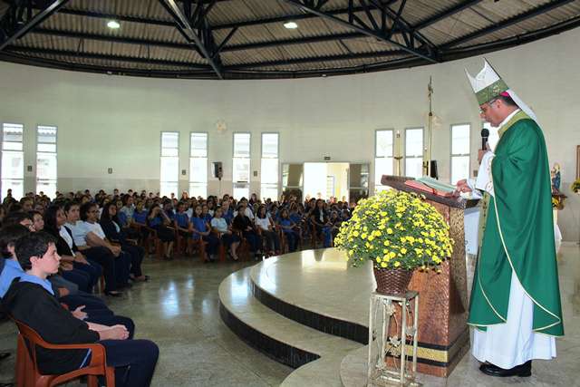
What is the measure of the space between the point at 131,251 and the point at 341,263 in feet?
9.01

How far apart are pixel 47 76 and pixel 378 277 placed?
50.6ft

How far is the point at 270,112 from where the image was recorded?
16.4 metres

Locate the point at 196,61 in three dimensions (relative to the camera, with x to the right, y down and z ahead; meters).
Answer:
(-2.97, -4.19, 15.84)

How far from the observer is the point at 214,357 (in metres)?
3.80

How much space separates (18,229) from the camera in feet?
10.4

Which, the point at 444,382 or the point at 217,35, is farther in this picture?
the point at 217,35

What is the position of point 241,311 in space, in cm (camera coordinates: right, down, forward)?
(-44, 108, 457)

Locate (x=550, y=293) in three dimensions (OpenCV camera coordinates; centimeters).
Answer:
(129, 49, 247)

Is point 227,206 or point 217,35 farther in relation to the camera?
point 217,35

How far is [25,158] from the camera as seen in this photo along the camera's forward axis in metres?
14.8

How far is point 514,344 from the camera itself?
2.51 metres

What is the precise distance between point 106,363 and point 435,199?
73.0 inches

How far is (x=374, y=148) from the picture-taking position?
15195mm

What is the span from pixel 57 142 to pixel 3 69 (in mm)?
2486

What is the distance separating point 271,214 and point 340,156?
233 inches

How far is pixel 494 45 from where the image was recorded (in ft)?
40.9

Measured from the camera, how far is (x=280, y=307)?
14.6 ft

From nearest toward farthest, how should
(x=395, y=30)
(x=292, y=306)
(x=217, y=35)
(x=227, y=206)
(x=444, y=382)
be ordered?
(x=444, y=382), (x=292, y=306), (x=227, y=206), (x=395, y=30), (x=217, y=35)

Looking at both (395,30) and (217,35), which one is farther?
(217,35)

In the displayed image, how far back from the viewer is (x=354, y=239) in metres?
2.32

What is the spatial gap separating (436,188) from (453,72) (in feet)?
39.2

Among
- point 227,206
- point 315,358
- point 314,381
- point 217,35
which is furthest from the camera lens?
point 217,35
